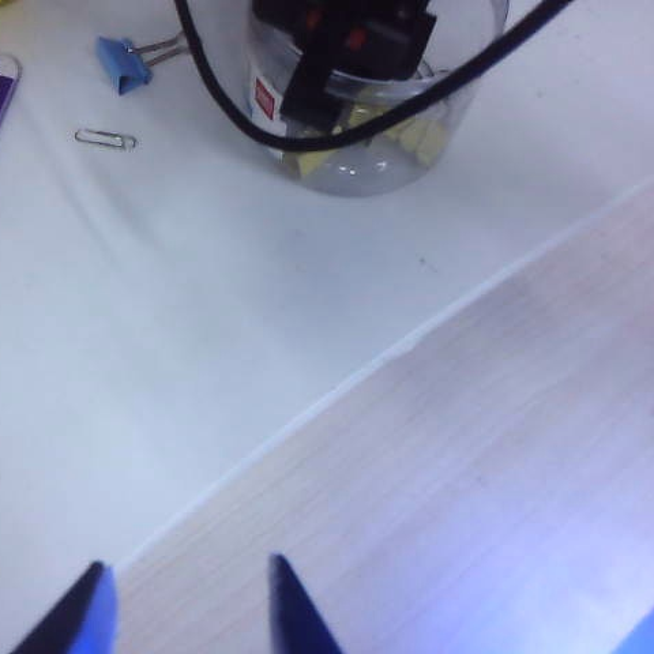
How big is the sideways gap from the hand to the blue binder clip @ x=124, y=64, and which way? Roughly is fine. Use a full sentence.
To line the gripper up with the blue binder clip @ x=124, y=64, it needs to move 2 inches left.

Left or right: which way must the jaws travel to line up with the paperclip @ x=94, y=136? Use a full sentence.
To grasp the paperclip @ x=94, y=136, the jaws have to slide left.

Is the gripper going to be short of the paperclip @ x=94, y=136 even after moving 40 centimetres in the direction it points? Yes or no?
no

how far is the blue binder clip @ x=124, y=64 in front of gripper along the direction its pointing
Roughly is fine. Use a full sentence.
Along the tool axis, the blue binder clip @ x=124, y=64 sits beyond the tool tip by 10 inches.

